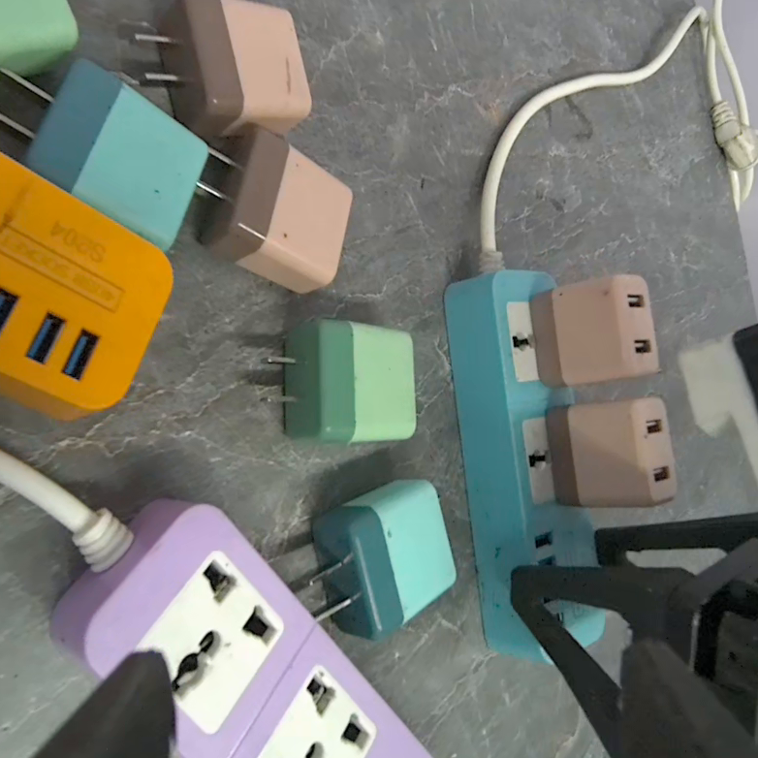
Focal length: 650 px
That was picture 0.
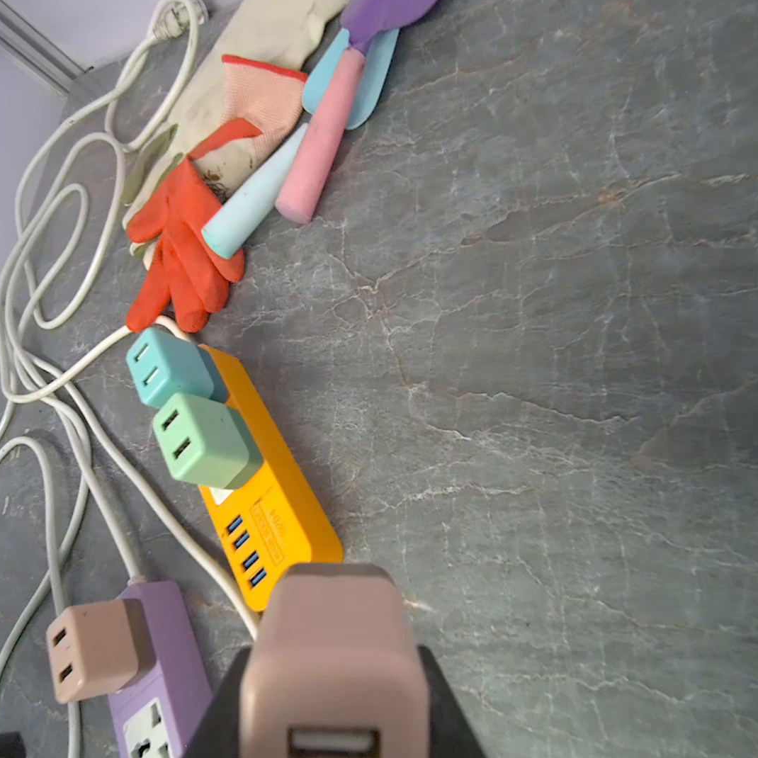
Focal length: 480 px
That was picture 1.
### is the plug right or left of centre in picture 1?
left

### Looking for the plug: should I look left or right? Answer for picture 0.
right

